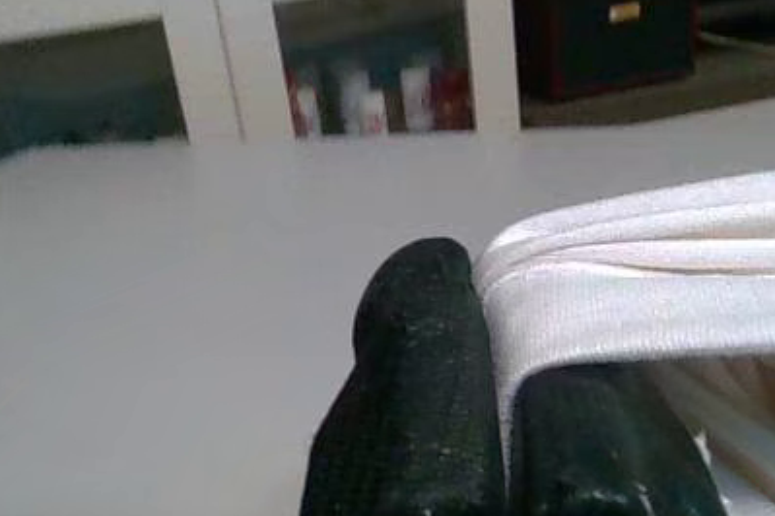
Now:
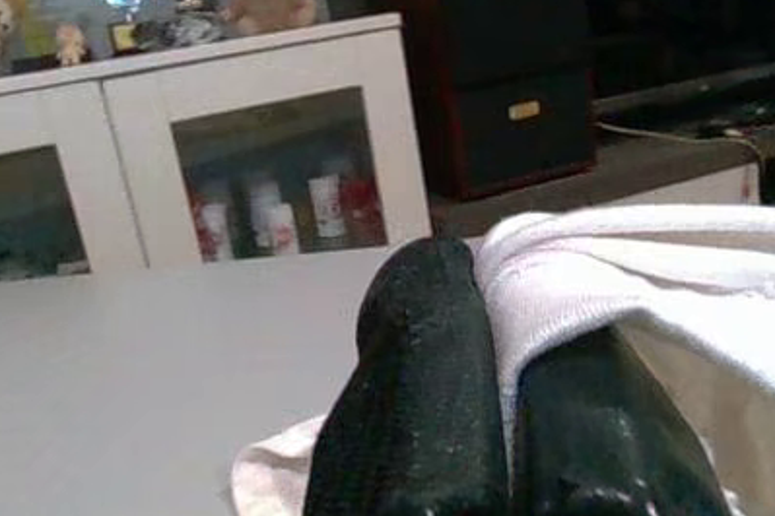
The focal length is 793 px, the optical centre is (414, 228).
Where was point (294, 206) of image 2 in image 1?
[385, 96]
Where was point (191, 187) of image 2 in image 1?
[288, 68]
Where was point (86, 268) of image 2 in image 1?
[185, 142]
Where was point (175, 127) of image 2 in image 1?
[276, 5]
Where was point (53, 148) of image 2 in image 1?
[158, 21]
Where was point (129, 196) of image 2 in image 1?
[228, 74]
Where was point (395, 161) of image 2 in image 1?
[490, 56]
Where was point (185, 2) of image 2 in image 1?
out of view
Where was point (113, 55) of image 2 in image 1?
out of view
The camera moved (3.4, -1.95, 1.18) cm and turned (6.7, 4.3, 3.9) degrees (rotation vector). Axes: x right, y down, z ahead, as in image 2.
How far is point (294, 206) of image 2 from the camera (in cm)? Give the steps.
Match in image 1: (385, 96)
Lens distortion: small
Corrected for the turn = (385, 96) rotated by (-6.7, -4.3, -3.9) degrees = (320, 194)
Parallax in x = 320 − 294 = 26 px
Pixels from centre = 320 − 414 = -94 px
Depth = (focal length × move right − pixels from centre × move ahead) / parallax = (793 × 3.4 − (-94) × 1.18) / 26 = (2696.2 − (-110.92)) / 26 = 2807.12 / 26 = 108.0 cm
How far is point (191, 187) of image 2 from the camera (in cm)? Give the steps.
Match in image 1: (288, 68)
Lens distortion: small
Corrected for the turn = (288, 68) rotated by (-6.7, -4.3, -3.9) degrees = (221, 172)
Parallax in x = 221 − 191 = 30 px
Pixels from centre = 221 − 414 = -193 px
Depth = (focal length × move right − pixels from centre × move ahead) / parallax = (793 × 3.4 − (-193) × 1.18) / 30 = (2696.2 − (-227.74)) / 30 = 2923.94 / 30 = 97.5 cm
